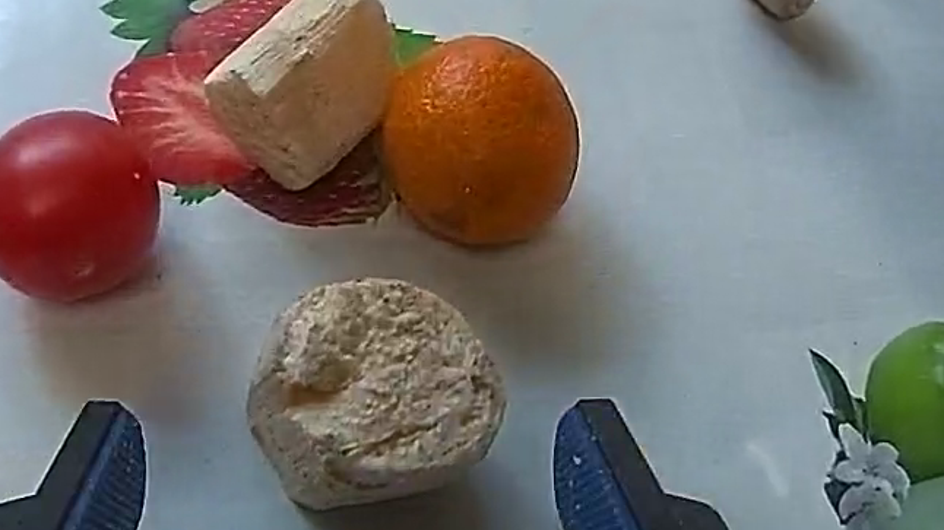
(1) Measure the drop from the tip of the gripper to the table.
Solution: 0.7 in
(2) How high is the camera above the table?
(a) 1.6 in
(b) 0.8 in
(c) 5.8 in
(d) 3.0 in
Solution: c
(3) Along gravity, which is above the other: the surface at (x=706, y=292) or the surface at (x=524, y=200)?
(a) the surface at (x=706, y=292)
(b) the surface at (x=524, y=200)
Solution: b
